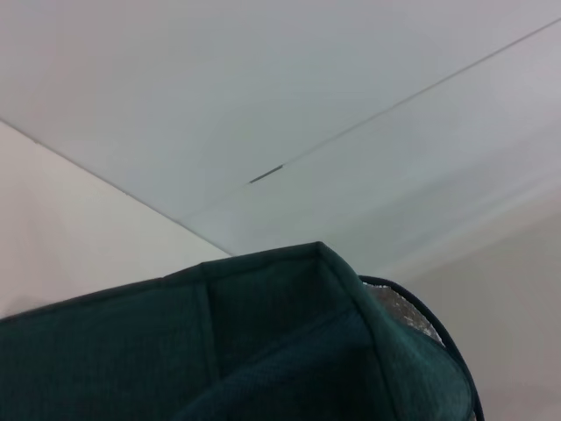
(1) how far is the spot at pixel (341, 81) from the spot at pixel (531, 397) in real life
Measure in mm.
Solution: I get 1117 millimetres.
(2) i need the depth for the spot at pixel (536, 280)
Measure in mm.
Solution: It's about 1312 millimetres away.
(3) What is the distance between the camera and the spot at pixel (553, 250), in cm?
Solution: The depth is 131.3 centimetres.
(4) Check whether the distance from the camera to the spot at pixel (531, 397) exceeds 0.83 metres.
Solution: Yep
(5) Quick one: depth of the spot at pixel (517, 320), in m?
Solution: It's 1.310 metres away.
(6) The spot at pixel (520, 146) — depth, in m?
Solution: Roughly 0.790 metres from the viewpoint.
